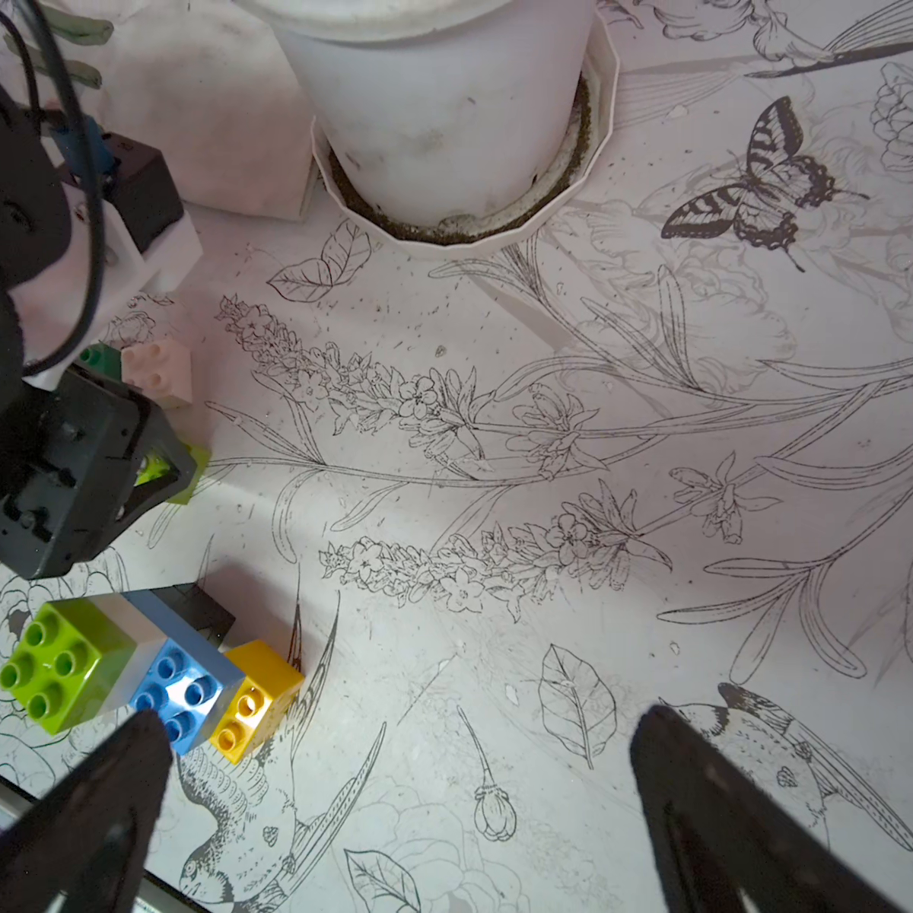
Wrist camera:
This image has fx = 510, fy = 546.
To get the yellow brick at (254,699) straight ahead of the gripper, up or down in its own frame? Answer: down
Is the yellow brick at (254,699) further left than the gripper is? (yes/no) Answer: yes
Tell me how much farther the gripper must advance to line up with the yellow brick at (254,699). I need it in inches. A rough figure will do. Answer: 4 inches
